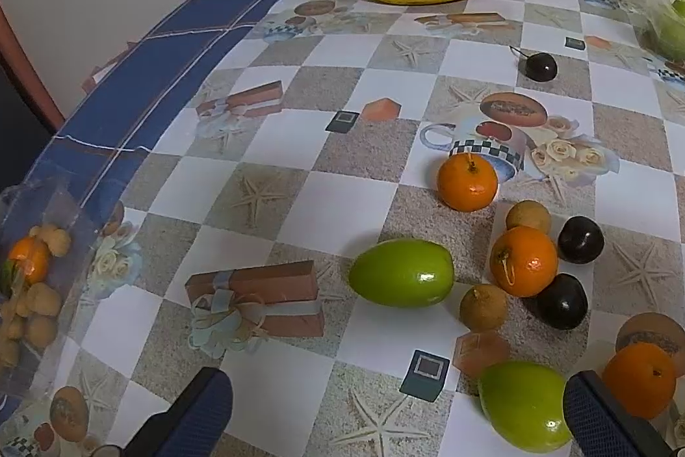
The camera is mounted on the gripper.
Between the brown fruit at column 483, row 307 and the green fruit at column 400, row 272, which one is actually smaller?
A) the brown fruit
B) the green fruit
A)

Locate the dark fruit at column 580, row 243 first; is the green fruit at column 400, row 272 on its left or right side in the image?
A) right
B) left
B)

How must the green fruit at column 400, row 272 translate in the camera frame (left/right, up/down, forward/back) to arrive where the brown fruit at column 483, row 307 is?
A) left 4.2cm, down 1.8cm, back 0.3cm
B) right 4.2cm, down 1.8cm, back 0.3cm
B)

